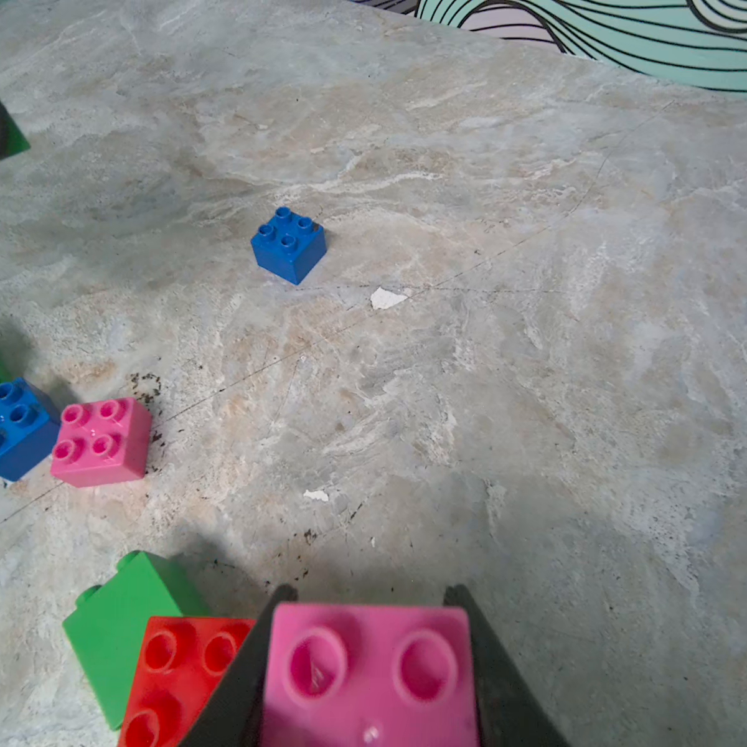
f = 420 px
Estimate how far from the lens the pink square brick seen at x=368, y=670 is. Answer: The camera is separated from the pink square brick seen at x=368, y=670 by 64 mm.
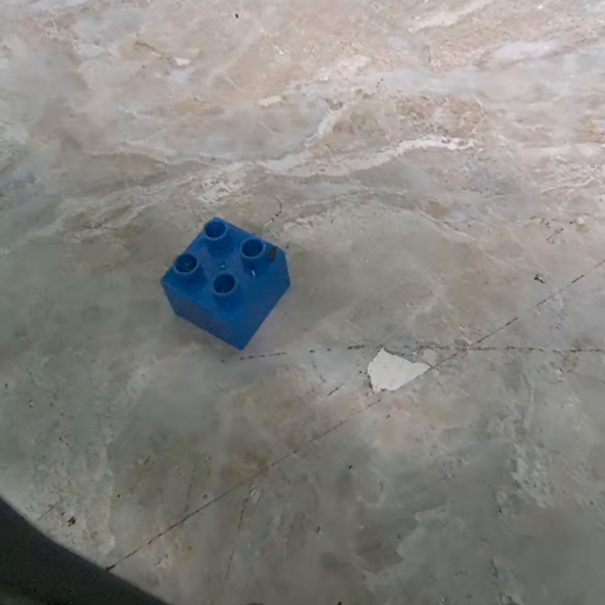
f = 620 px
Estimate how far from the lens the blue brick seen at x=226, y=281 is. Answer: The camera is separated from the blue brick seen at x=226, y=281 by 213 mm.
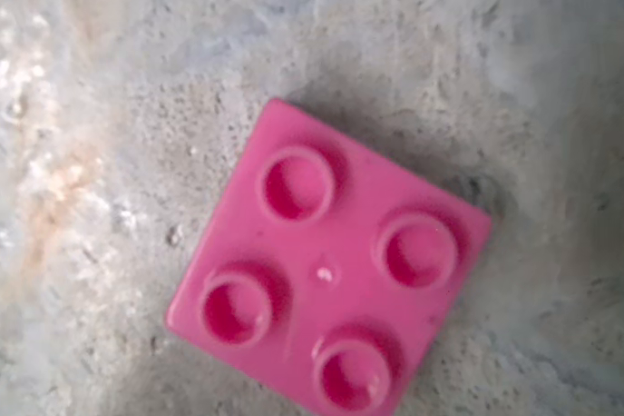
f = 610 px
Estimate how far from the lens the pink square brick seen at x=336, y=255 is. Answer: The camera is separated from the pink square brick seen at x=336, y=255 by 83 mm.
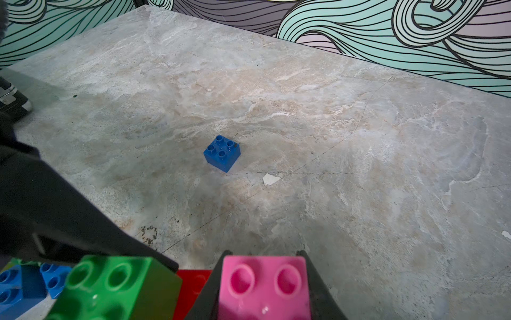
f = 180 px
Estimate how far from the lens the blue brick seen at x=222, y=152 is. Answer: The camera is separated from the blue brick seen at x=222, y=152 by 214 mm.
